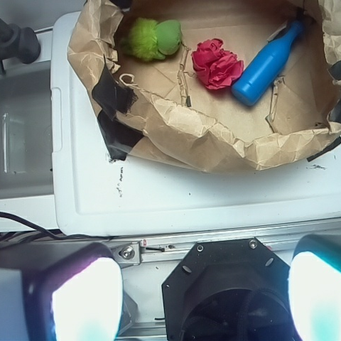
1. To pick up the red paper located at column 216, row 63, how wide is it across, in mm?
54 millimetres
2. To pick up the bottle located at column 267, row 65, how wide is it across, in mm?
34 millimetres
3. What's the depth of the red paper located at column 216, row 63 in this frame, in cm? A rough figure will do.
25 centimetres
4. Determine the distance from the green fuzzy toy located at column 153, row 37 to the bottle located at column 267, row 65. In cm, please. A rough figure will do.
13 centimetres
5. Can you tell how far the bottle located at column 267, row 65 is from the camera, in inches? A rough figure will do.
10 inches
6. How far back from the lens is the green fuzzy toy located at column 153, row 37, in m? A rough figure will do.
0.26 metres
